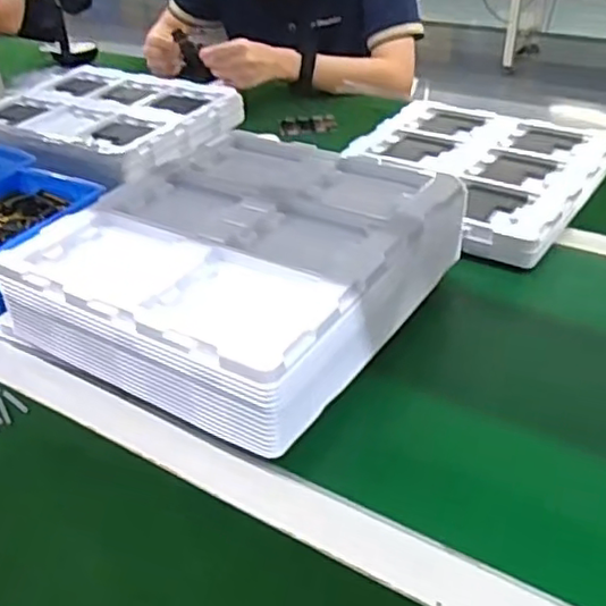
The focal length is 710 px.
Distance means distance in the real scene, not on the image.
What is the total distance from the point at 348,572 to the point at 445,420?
0.21 meters

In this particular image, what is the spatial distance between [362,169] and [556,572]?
38.1cm

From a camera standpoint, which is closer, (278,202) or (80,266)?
(80,266)

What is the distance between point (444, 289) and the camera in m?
0.70

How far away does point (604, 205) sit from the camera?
80.2 cm

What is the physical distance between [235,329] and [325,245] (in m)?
0.13

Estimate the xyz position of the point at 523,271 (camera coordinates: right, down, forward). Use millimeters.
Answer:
(216, -31, 712)

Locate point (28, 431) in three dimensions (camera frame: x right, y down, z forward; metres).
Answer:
(-0.210, 0.098, 0.527)

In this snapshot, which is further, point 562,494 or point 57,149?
point 57,149

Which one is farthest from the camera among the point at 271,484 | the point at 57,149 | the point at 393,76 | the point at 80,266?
the point at 393,76

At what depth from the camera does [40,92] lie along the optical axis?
3.352 feet

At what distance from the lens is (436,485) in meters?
0.59

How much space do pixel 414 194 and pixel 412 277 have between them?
0.273ft

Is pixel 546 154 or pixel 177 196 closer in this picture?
pixel 177 196

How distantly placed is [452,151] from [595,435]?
420 mm

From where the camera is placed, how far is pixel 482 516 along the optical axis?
23.01 inches

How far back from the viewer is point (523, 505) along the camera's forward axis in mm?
582

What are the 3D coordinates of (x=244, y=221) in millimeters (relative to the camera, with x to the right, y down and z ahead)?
(-51, -69, 599)

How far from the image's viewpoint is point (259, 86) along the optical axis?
1.04m

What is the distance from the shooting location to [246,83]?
1.02 m

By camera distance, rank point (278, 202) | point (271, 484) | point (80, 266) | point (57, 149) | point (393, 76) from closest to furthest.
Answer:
point (271, 484) < point (80, 266) < point (278, 202) < point (57, 149) < point (393, 76)

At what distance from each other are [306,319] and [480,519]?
0.24 meters

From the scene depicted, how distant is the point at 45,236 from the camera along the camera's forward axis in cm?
58.1
